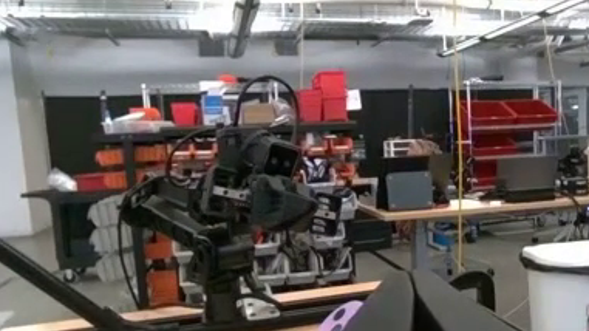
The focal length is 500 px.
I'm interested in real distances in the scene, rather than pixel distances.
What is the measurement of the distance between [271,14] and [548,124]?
9.150ft

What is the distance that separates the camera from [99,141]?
106.94 inches

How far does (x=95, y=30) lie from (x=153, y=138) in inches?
112.65

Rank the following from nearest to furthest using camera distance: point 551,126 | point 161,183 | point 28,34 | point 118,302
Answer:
point 161,183, point 118,302, point 551,126, point 28,34

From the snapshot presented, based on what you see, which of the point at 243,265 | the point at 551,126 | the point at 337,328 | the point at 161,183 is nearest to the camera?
the point at 337,328

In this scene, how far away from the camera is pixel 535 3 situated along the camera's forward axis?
4.719 metres

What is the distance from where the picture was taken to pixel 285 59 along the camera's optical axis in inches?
199.56

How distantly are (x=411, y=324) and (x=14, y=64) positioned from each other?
5.650 metres

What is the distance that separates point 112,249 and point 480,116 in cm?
334.8

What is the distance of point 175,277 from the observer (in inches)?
105.48

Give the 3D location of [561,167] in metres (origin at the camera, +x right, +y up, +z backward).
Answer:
(1.567, -0.010, -2.762)

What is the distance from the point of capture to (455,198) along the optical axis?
2550mm

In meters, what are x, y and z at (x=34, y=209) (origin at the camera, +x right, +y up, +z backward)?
(-2.404, -0.427, -4.974)

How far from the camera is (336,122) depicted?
2384mm

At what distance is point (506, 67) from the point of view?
494.0cm

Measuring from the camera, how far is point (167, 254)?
8.876 feet

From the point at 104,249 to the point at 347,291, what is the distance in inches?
87.22

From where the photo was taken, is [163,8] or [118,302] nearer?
[118,302]

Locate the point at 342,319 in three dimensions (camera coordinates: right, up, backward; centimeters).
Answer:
(4.9, -15.7, -49.9)

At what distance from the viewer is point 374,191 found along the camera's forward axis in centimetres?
256.5

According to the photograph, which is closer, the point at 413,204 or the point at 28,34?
the point at 413,204

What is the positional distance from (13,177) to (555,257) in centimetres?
471.0

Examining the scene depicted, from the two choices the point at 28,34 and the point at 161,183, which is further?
the point at 28,34
